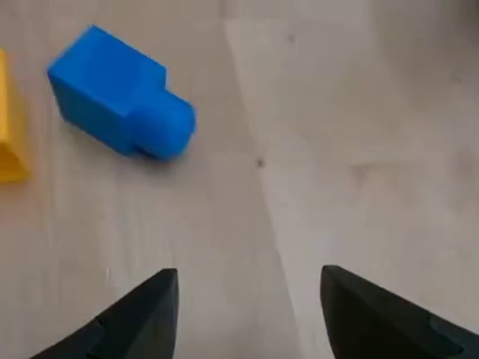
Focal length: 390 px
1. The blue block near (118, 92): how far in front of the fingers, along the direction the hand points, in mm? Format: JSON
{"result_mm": 65}
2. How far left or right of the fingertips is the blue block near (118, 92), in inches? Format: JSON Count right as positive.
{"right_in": -1.9}
